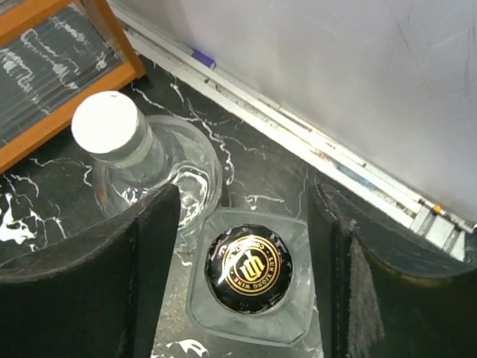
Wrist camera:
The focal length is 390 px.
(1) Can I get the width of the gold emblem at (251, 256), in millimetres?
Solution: 18 millimetres
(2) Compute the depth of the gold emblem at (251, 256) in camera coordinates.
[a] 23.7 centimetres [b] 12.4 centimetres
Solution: [b] 12.4 centimetres
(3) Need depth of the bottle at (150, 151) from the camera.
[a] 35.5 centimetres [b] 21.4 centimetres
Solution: [b] 21.4 centimetres
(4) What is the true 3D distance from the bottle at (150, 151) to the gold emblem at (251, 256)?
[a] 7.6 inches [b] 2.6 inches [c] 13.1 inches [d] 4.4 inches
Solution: [d] 4.4 inches
